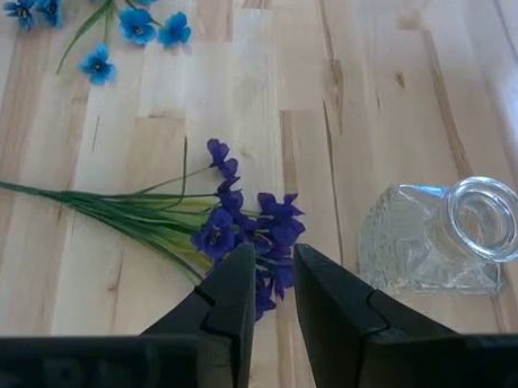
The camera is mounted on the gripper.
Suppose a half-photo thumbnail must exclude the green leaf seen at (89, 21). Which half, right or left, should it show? right
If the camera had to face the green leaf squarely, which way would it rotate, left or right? left
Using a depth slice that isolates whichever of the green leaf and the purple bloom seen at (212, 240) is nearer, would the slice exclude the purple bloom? no
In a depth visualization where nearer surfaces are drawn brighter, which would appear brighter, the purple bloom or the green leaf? the purple bloom
